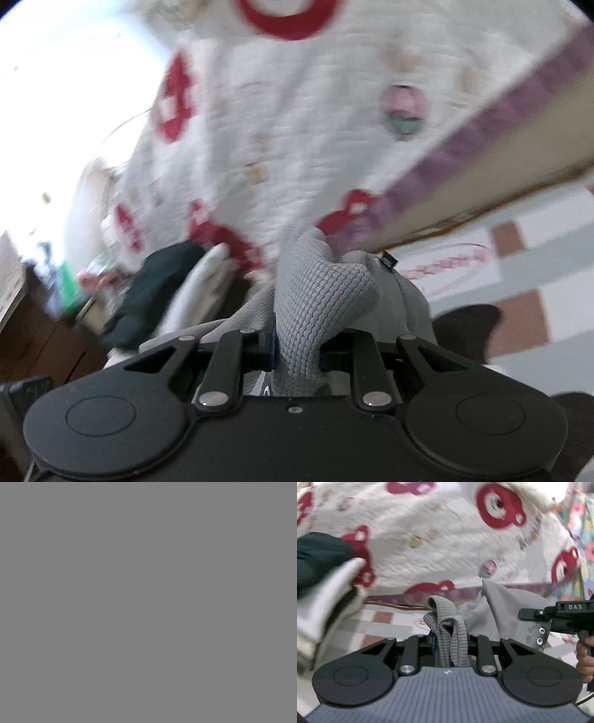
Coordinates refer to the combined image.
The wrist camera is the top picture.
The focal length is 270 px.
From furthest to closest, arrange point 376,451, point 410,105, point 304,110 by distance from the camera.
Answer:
point 304,110 > point 410,105 > point 376,451

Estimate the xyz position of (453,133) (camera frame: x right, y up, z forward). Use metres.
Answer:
(0.217, 0.167, 0.300)

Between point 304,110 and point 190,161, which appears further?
point 190,161

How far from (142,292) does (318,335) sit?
1.648ft

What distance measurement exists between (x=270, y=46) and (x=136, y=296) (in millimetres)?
513

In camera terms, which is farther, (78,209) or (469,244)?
(78,209)

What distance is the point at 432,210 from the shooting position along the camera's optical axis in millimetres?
405

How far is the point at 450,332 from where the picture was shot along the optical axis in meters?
0.273

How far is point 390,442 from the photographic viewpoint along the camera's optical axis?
4.1cm

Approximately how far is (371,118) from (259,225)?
0.334 metres

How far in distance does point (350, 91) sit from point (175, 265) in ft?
1.499

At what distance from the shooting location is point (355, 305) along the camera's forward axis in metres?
0.093

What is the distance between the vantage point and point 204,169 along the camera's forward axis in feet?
1.756

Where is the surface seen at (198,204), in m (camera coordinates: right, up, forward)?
(-0.227, 0.122, 0.619)

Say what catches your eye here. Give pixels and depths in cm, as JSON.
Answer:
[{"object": "purple frill", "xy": [483, 137], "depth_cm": 27.7}, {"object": "red oval label", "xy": [450, 260], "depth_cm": 35.3}]

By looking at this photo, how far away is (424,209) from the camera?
40.9cm

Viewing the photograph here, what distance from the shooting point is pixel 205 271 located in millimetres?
550

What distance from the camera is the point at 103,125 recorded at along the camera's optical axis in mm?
1128
